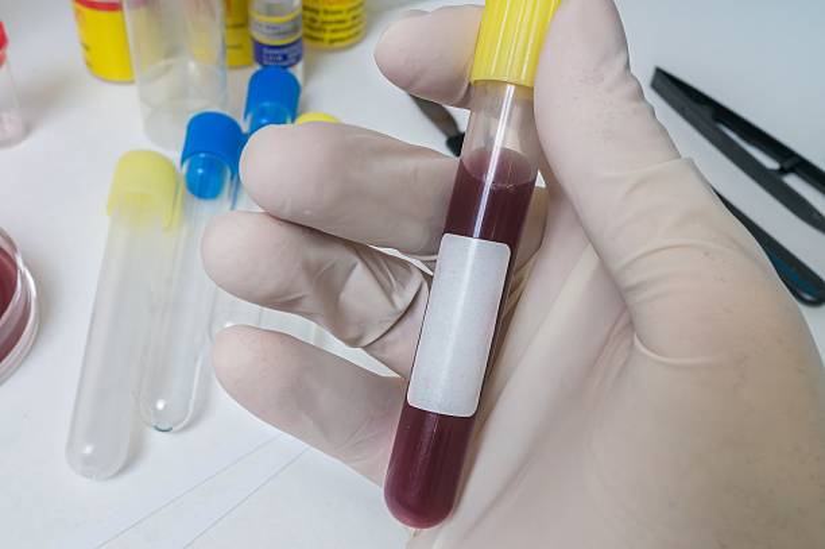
physical length of the dark red blood sample @ 449,433: 3 inches
physical length of the blue screw cap @ 210,153: 1 inch
physical length of the clear plastic tube body @ 465,304: 4 inches
physical length of the plastic vial @ 123,313: 3 inches
measured depth of the clear plastic tube body @ 465,304: 10 inches
